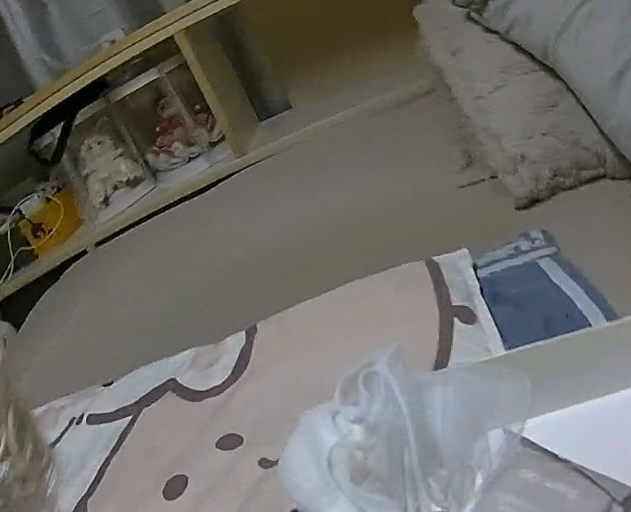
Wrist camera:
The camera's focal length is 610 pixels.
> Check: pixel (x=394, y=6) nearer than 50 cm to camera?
No.
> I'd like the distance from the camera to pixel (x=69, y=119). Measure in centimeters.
Close to 104 cm.
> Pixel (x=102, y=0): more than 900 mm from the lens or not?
Yes.
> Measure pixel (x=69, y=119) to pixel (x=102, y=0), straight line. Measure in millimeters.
Best guess: 336 mm.
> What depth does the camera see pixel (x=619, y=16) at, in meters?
0.48 m.
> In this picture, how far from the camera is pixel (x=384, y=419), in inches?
That's 5 in.
